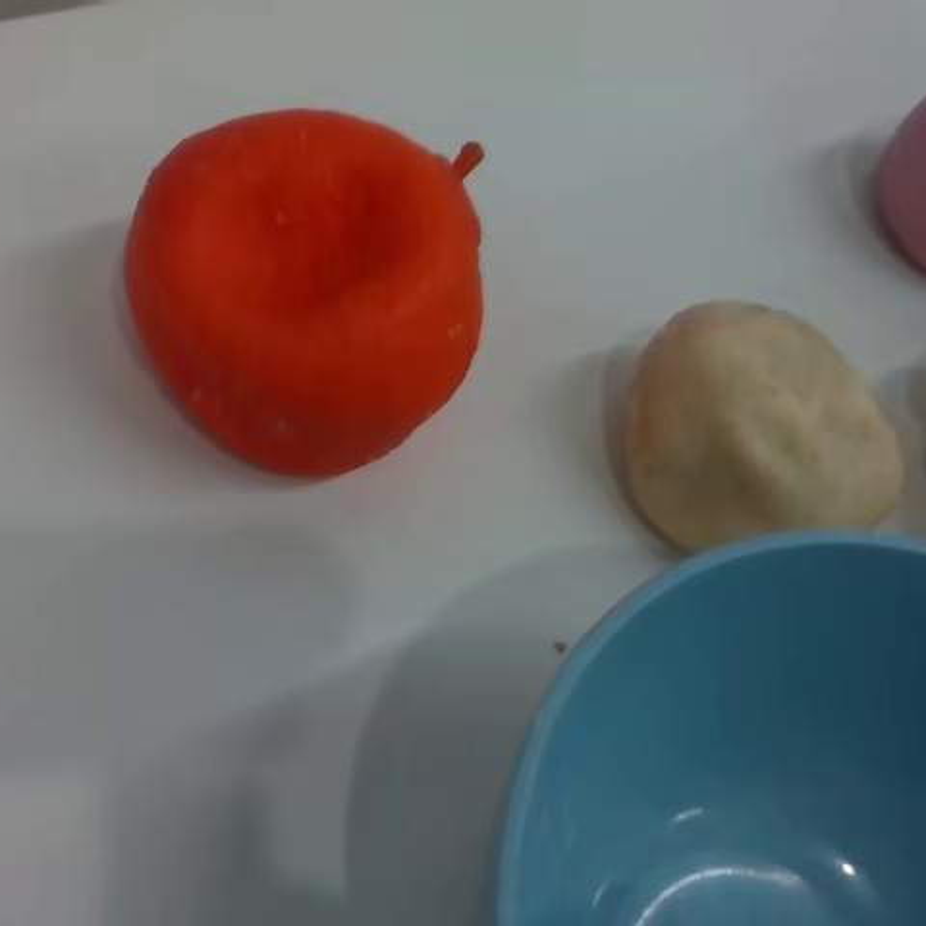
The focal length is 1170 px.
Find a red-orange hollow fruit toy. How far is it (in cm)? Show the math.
Position in the image: (301, 286)
Endpoints: (303, 110), (303, 477)
Span in the image = 477 − 110 = 367 px
Actual span ≈ 8.2 cm
Depth = focal length × actual span ÷ span in the image = 1170 × 8.2 ÷ 367 = 26.1 cm
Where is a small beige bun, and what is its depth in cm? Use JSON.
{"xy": [761, 423], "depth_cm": 26.7}
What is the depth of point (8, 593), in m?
0.253
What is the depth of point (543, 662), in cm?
26.8
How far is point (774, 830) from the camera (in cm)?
24.8
